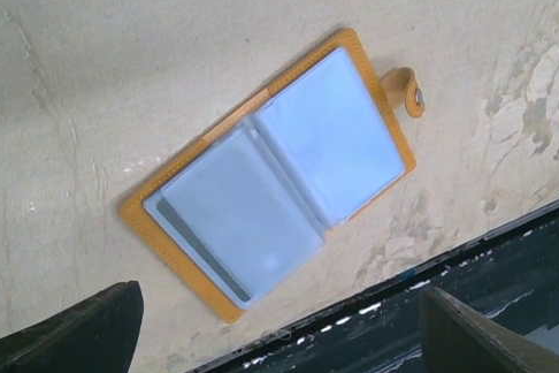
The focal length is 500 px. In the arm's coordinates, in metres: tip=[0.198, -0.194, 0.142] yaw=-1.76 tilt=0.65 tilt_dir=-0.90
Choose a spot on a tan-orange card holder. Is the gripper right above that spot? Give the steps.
Tan-orange card holder: pixel (396, 92)
Going straight down, the gripper lands at: (177, 180)
Gap right in the image ≈ 0.137 m
Gap up in the image ≈ 0.036 m
Image right, in the arm's axes = (cos(yaw), sin(yaw)) = (cos(-1.76), sin(-1.76)) = (-0.188, -0.982)
Image up, in the arm's axes = (-sin(yaw), cos(yaw)) = (0.982, -0.188)
Move = gap right · image right + gap up · image up = 0.137 · (-0.188, -0.982) + 0.036 · (0.982, -0.188) = (0.010, -0.141) m
New position = tip + move = (0.198, -0.194) + (0.010, -0.141) = (0.208, -0.335) m
Distance to move = √(0.010² + (-0.141)²) = 0.141 m
Lined up (within 0.02 m)? 0.141 ≥ 0.02, so no
